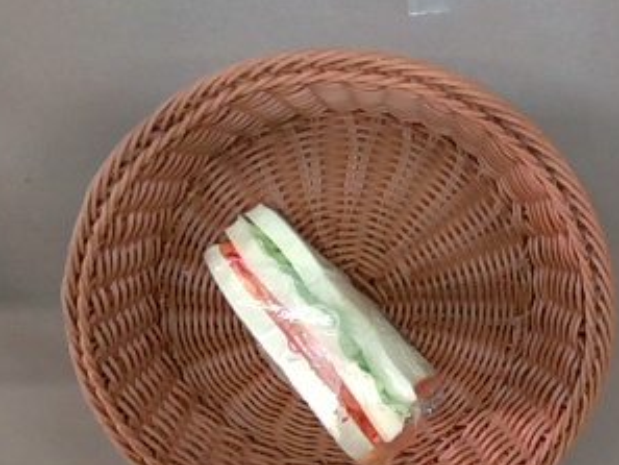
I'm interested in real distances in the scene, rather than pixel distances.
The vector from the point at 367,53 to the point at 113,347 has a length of 0.216 m.
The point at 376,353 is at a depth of 0.387 m.
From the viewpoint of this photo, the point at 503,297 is 0.468 m away.
